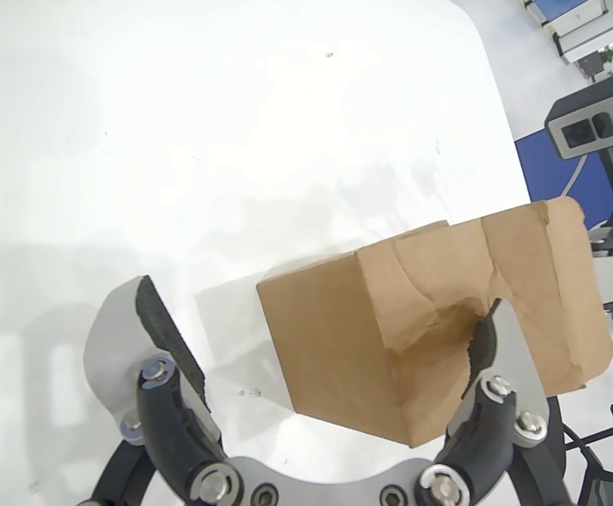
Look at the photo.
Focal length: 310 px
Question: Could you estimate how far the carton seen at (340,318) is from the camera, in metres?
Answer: Roughly 0.125 metres from the viewpoint.

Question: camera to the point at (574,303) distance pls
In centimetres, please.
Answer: 11.6 centimetres, roughly.

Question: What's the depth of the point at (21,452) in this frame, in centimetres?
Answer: That's 10.3 centimetres.

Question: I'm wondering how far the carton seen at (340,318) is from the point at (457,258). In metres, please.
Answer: About 0.057 metres.

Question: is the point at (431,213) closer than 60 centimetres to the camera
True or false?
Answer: true

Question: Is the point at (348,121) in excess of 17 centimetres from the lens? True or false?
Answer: true

